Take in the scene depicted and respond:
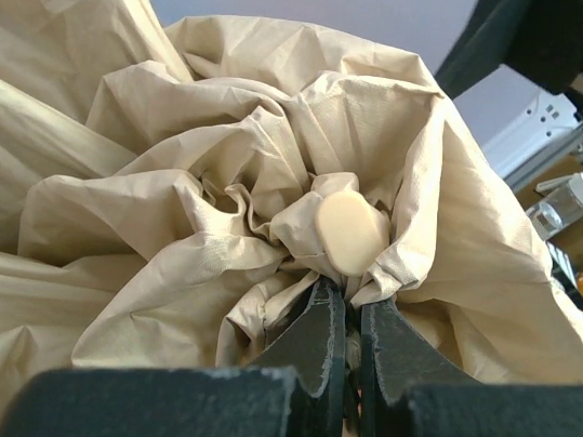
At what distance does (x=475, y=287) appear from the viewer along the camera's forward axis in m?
0.138

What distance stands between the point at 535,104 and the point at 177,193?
502mm

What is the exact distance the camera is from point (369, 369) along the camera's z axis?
0.246ft

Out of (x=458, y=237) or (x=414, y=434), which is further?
(x=458, y=237)

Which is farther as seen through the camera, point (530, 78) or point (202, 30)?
point (530, 78)

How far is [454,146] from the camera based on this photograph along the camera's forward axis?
137 mm

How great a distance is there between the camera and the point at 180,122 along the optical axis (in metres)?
0.164

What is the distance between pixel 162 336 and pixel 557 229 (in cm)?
89.5

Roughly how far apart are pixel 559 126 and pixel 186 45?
47.1 centimetres

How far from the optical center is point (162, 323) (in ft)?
0.460

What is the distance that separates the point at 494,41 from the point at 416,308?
0.153 metres

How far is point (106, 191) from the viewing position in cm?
15.4

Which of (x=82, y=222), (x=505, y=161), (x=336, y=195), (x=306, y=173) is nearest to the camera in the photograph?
(x=336, y=195)

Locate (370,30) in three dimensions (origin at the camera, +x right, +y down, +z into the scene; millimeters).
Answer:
(127, -300, 739)

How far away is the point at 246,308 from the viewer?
0.406 feet

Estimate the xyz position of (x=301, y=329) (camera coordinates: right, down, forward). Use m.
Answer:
(0.002, 0.023, 0.097)

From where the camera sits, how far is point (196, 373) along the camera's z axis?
35 mm

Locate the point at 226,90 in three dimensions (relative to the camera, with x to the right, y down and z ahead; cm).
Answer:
(-1.9, -4.0, 15.0)

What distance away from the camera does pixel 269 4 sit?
747 mm

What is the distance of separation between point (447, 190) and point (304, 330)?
0.070 metres

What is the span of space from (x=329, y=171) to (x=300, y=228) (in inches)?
1.10

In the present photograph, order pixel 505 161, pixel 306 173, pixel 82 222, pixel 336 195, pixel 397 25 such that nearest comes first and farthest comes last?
pixel 336 195 < pixel 306 173 < pixel 82 222 < pixel 505 161 < pixel 397 25

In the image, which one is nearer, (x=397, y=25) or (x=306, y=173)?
(x=306, y=173)
